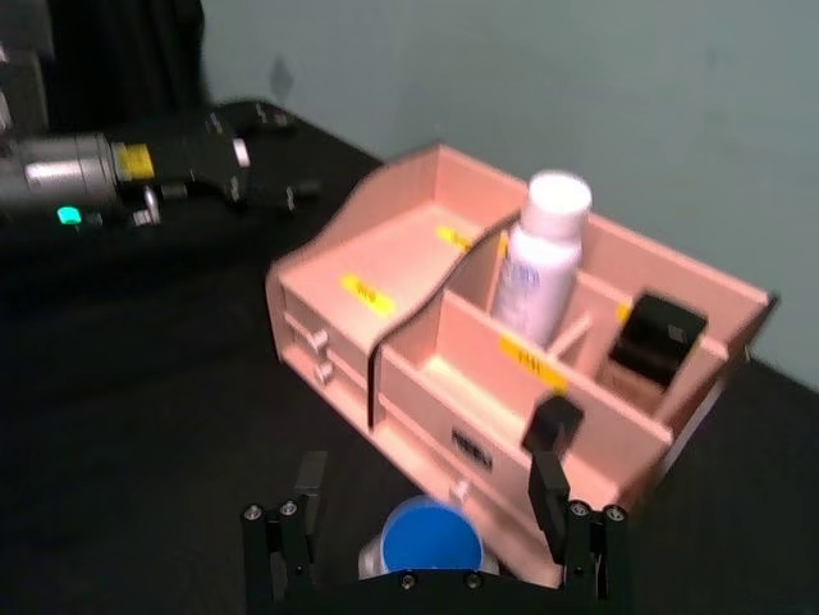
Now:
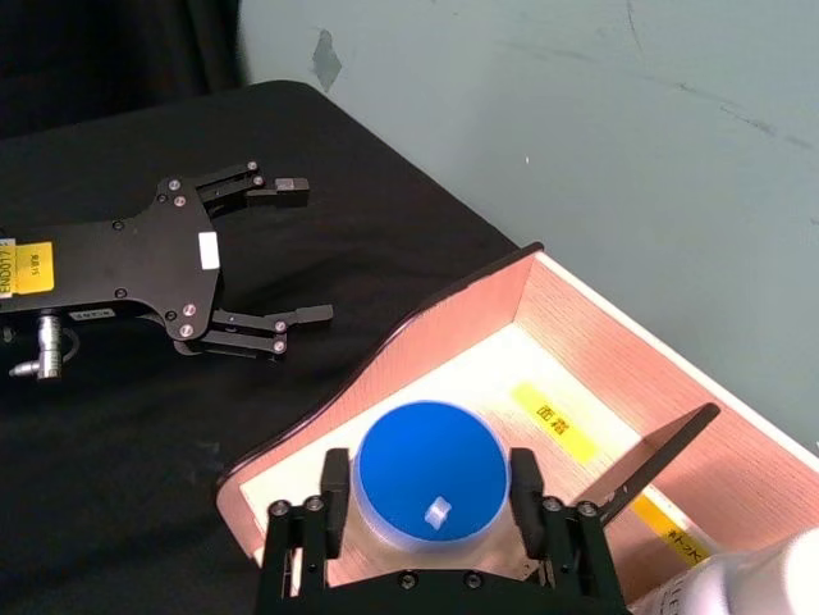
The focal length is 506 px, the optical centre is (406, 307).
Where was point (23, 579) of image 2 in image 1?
[128, 379]
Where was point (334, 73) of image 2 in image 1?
[288, 88]
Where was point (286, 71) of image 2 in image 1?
[244, 92]
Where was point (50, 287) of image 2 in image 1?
[154, 170]
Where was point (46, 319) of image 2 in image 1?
[149, 188]
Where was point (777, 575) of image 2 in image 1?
[528, 193]
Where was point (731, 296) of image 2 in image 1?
hidden
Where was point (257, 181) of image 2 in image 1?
[266, 119]
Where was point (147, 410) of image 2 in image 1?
[188, 293]
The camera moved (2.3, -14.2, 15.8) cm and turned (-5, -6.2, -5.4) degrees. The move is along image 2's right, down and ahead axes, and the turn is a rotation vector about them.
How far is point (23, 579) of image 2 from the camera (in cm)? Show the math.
In image 1: (128, 379)
Lens distortion: small
Corrected for the turn = (128, 379) rotated by (5, 6.2, 5.4) degrees = (194, 309)
Shift in y = 309 − 579 = -270 px
Pixels from centre = 309 − 307 = 2 px
Depth = (focal length × move down − pixels from centre × move ahead) / shift = (506 × (-14.2) − 2 × 15.8) / (-270) = (-7185.2 − 31.6) / (-270) = -7216.8 / (-270) = 26.7 cm
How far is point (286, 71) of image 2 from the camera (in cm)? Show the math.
In image 1: (244, 92)
Lens distortion: small
Corrected for the turn = (244, 92) rotated by (5, 6.2, 5.4) degrees = (320, 32)
Shift in y = 32 − 71 = -39 px
Pixels from centre = 32 − 307 = -275 px
Depth = (focal length × move down − pixels from centre × move ahead) / shift = (506 × (-14.2) − (-275) × 15.8) / (-39) = (-7185.2 − (-4345)) / (-39) = -2840.2 / (-39) = 72.8 cm
